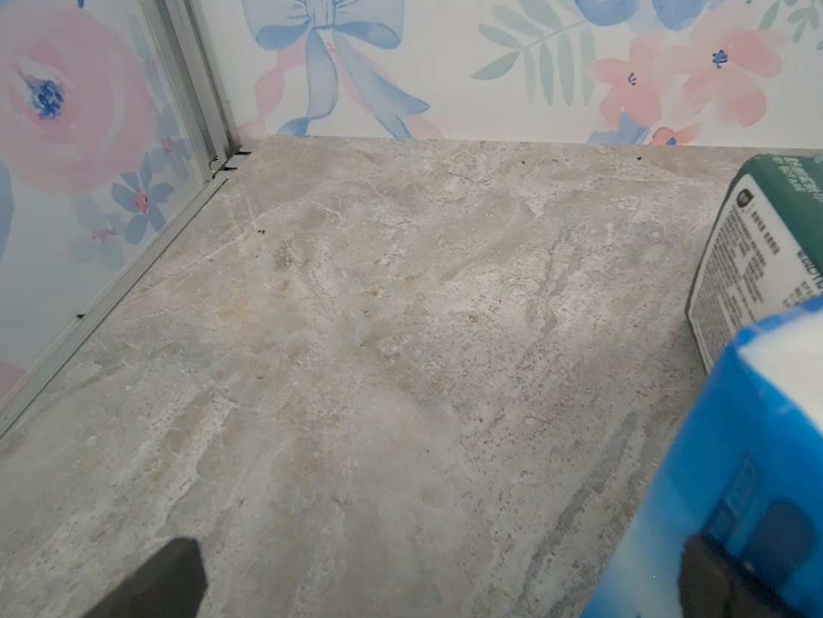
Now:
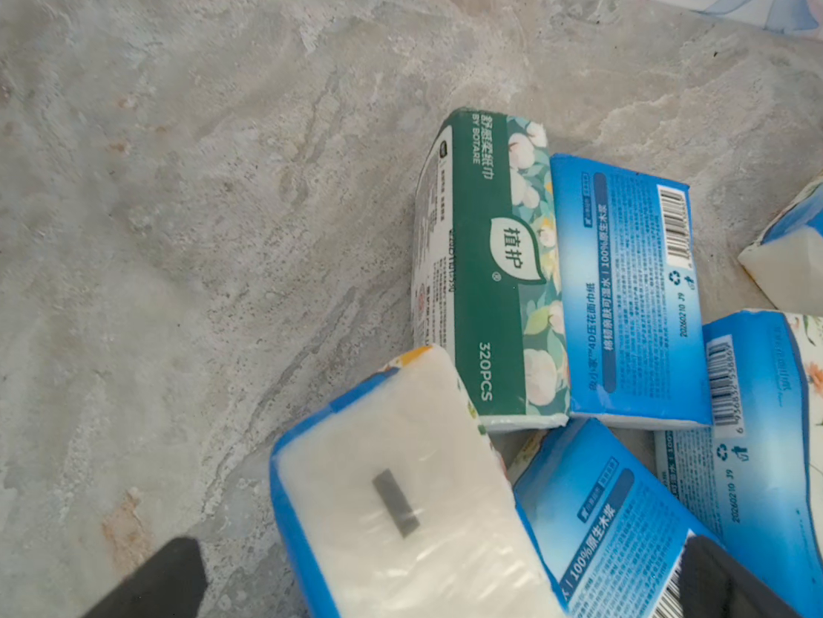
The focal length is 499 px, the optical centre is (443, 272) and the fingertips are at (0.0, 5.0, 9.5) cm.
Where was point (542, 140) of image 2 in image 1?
out of view
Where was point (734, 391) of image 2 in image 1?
out of view
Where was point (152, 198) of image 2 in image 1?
[401, 330]
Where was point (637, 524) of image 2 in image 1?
out of view
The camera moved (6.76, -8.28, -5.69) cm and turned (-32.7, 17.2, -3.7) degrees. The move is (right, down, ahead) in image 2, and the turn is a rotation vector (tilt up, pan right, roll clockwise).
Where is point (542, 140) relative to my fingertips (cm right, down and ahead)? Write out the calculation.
In image 1: out of view, so can't triangulate
Estimated depth ≈ 25.0 cm
Right of the camera ≈ 5.0 cm
Down from the camera ≈ -6.2 cm
Offset = (right, down, depth) − fingertips = (5.0, -6.2, 25.0) − (0.0, 5.0, 9.5) = (5.0, -11.2, 15.5) cm
Between the fingers? no
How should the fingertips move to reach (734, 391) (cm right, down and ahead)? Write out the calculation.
In image 1: out of view, so can't triangulate
Estimated depth ≈ 24.5 cm
Right of the camera ≈ 14.3 cm
Down from the camera ≈ 5.4 cm
Offset = (right, down, depth) − fingertips = (14.3, 5.4, 24.5) − (0.0, 5.0, 9.5) = (14.3, 0.4, 15.0) cm
Between the fingers? no
